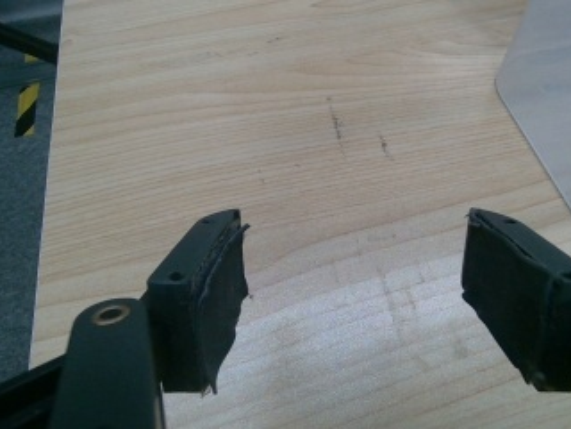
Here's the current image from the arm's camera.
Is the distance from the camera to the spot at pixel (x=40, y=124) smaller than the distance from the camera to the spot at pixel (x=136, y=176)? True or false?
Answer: False
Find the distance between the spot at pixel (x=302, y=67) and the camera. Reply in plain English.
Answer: The distance between the lens and the spot at pixel (x=302, y=67) is 22.5 cm.
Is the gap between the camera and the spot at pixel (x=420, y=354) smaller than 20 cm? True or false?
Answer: True
